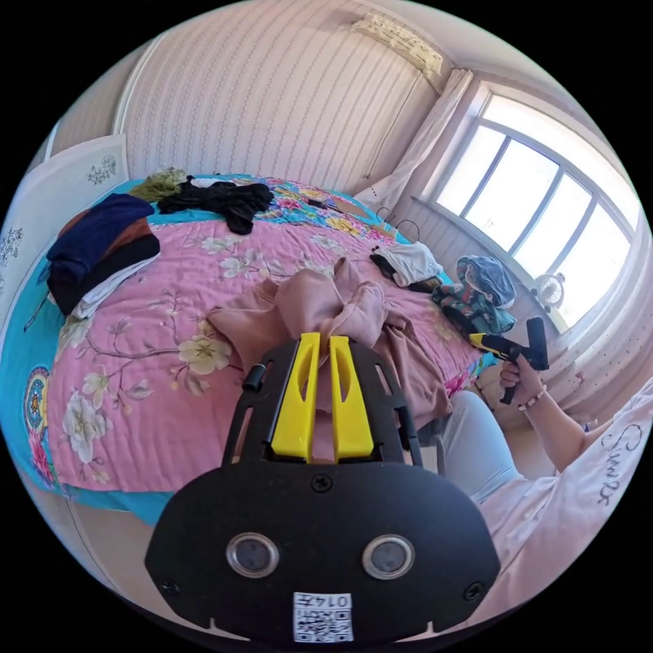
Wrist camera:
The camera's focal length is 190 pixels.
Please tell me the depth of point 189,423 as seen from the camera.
0.218 metres
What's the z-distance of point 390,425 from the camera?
0.068 metres
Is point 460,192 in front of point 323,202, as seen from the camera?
No
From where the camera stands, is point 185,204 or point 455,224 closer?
Point 185,204
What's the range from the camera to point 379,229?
1.141 metres
